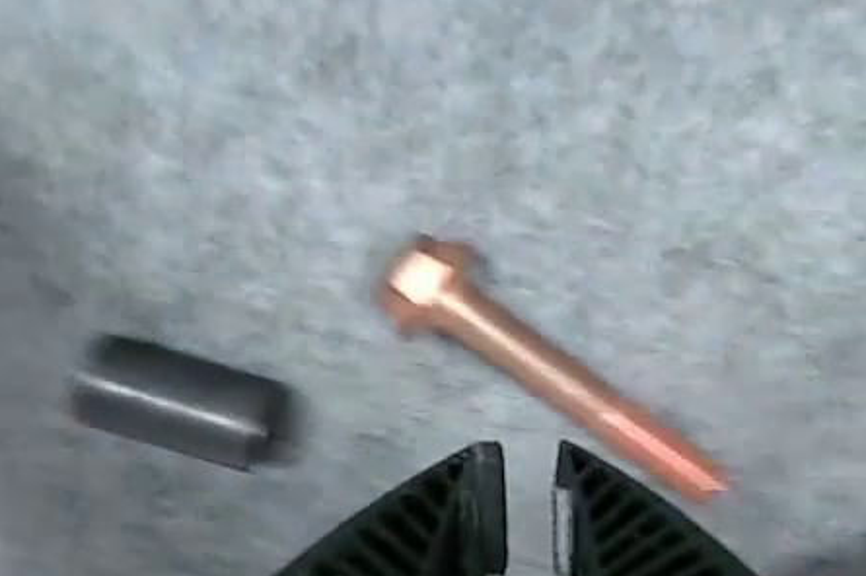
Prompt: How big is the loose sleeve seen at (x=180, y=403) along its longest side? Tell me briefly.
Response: I'd put the loose sleeve seen at (x=180, y=403) at 1.6 inches.

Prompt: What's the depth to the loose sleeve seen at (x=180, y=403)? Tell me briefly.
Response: Close to 6.1 inches.

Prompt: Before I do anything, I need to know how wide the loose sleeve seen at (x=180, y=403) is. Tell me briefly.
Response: 0.7 inches, roughly.

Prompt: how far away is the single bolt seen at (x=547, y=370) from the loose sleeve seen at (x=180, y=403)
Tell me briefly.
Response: It's about 2.6 inches.

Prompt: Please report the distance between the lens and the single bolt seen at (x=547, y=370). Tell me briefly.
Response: About 6.0 inches from the camera.

